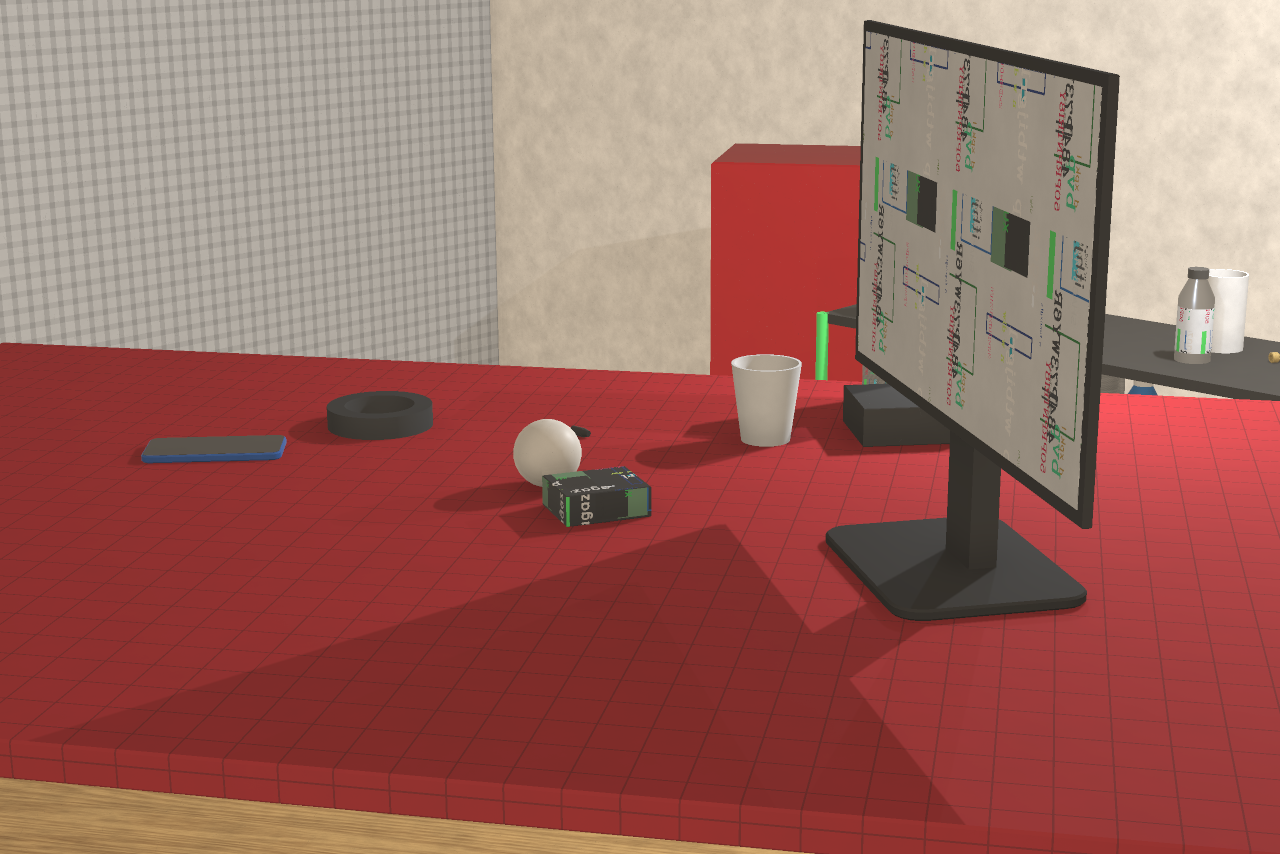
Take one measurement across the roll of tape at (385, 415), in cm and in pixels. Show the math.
Actual size ≈ 11.2 cm
Edge pixels: (327, 415), (432, 415)
Size in pixels = 432 - 327 = 105 px
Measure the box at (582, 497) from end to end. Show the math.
Actual size ≈ 10.3 cm
Edge pixels: (543, 502), (650, 490)
Size in pixels = sqrt((650 - 543)^2 + (502 - 490)^2) = 108 px
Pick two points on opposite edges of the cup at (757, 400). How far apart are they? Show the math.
Actual size ≈ 6.1 cm
Edge pixels: (736, 400), (795, 400)
Size in pixels = 795 - 736 = 59 px
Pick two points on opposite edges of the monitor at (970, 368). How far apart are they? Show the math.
Actual size ≈ 45.2 cm
Edge pixels: (952, 618), (995, 47)
Size in pixels = sqrt((995 - 952)^2 + (618 - 47)^2) = 573 px
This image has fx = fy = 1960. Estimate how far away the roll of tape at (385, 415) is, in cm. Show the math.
Depth = focal length * actual size / size in pixels = 1960 * 11.2 / 105 = 209.1 cm
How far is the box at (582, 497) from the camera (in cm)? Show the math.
Depth = focal length * actual size / size in pixels = 1960 * 10.3 / 108 = 186.9 cm
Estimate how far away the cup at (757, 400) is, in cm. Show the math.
Depth = focal length * actual size / size in pixels = 1960 * 6.1 / 59 = 202.6 cm
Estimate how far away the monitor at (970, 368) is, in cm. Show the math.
Depth = focal length * actual size / size in pixels = 1960 * 45.2 / 573 = 154.6 cm
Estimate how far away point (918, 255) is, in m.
1.70
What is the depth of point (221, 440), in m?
2.06
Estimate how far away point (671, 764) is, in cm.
132.3
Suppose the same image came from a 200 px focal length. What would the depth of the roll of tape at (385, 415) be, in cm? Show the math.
Depth = focal length * actual size / size in pixels = 200 * 11.2 / 105 = 21.3 cm
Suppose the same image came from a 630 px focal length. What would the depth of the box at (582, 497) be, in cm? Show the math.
Depth = focal length * actual size / size in pixels = 630 * 10.3 / 108 = 60.1 cm
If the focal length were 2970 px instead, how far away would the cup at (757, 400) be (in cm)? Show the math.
Depth = focal length * actual size / size in pixels = 2970 * 6.1 / 59 = 307.1 cm
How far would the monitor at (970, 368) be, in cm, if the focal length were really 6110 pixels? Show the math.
Depth = focal length * actual size / size in pixels = 6110 * 45.2 / 573 = 482.0 cm
